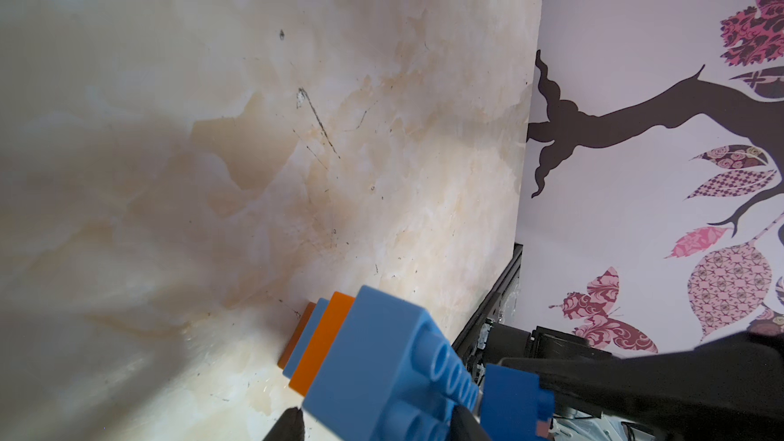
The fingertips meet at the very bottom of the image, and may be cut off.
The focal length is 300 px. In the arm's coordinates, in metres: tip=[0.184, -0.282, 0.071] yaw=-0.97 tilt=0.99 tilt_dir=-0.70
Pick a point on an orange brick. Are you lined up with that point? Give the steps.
Orange brick: at (284, 355)
Going straight down, the gripper lands at: (261, 366)
Gap right in the image ≈ 0.012 m
Gap up in the image ≈ -0.001 m
Image right, in the arm's axes = (cos(yaw), sin(yaw)) = (cos(-0.97), sin(-0.97)) = (0.565, -0.825)
Image up, in the arm's axes = (-sin(yaw), cos(yaw)) = (0.825, 0.565)
Move = gap right × image right + gap up × image up = 0.012 × (0.565, -0.825) + (-0.001) × (0.825, 0.565) = (0.006, -0.010) m
New position = tip + move = (0.184, -0.282) + (0.006, -0.010) = (0.190, -0.292) m
Length of the move = √(0.006² + (-0.010)²) = 0.012 m
Lined up (within 0.02 m)? 0.012 < 0.02, so yes
